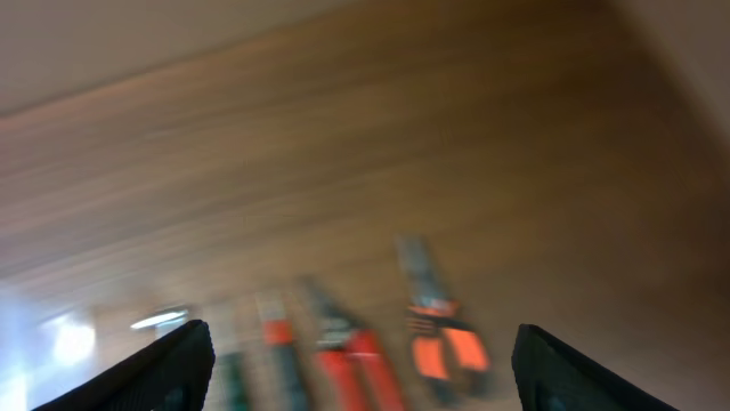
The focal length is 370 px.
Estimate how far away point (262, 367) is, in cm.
35.9
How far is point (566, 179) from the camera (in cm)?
40.1
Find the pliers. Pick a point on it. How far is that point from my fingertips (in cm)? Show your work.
Where the fingertips would meet: at (360, 340), depth: about 9.5 cm
Pliers: at (348, 344), depth: about 35.2 cm
Ahead = object depth - fingertip depth = 35.2 - 9.5 = 25.7 cm
Right of the fingertips: about -1.2 cm
Down from the fingertips: about 9.8 cm
Straight-line distance = sqrt(ahead^2 + right^2 + down^2) = sqrt(25.7^2 + (-1.2)^2 + 9.8^2) = 27.5 cm
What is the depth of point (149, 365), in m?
0.069
